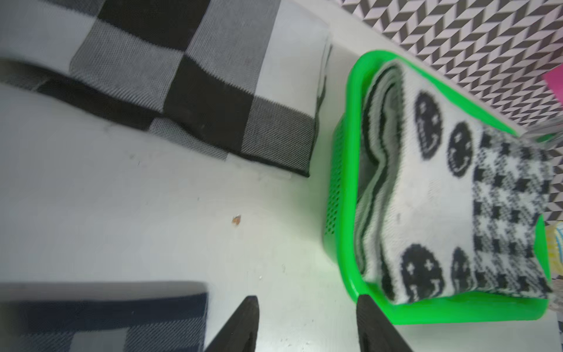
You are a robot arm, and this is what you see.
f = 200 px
Question: At what distance from the camera does the spot at (x=274, y=189) appear?
Options: 247 mm | 538 mm | 1171 mm
Answer: 247 mm

Question: For this image, determine the depth of the spot at (x=143, y=246).
Options: 282 mm | 415 mm | 191 mm
Answer: 191 mm

Question: What's the camera depth reading for the spot at (x=97, y=271)?
Options: 177 mm | 321 mm
Answer: 177 mm

Question: Estimate depth: the spot at (x=241, y=62).
Options: 244 mm | 403 mm
Answer: 244 mm

Question: Estimate, in the real 3D scene, the distance from the spot at (x=302, y=64) to the spot at (x=143, y=246).
Options: 140 mm | 199 mm | 282 mm
Answer: 282 mm

Question: What depth would a depth sensor at the camera report for the spot at (x=298, y=62)?
Options: 721 mm | 446 mm | 276 mm
Answer: 276 mm

